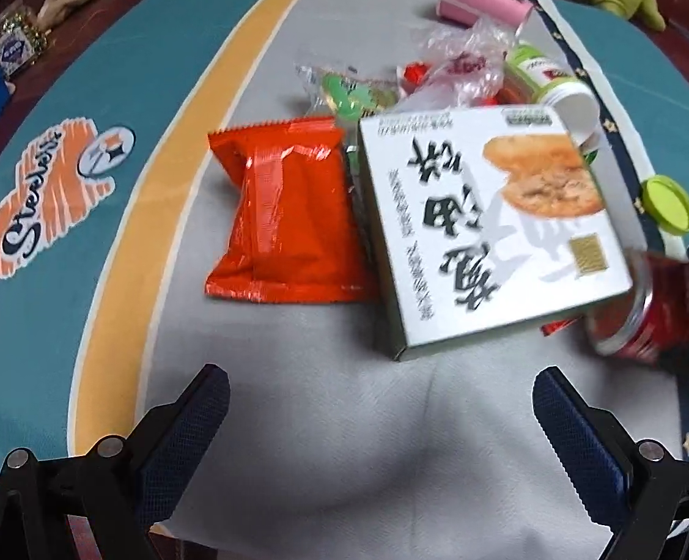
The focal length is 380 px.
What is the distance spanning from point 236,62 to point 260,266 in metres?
0.23

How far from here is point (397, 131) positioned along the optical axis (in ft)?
0.48

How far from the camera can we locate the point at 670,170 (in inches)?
9.29

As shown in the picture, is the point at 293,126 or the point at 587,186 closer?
the point at 587,186

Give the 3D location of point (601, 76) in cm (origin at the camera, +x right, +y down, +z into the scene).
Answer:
(27.9, -22.4, 29.6)

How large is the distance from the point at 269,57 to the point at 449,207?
0.844 feet

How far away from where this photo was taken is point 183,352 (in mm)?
180

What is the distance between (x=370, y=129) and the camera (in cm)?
14.8

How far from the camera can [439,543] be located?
0.14m

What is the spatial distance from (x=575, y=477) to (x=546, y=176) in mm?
116

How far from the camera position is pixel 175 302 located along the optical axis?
0.631ft

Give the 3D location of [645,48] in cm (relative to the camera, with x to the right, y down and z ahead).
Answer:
(44.8, -35.2, 34.7)

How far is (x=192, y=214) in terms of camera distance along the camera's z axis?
0.711ft

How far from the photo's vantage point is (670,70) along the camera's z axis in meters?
0.33

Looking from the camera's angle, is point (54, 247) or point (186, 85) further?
point (186, 85)

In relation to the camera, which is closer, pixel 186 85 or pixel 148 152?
pixel 148 152

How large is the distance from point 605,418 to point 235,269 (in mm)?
166
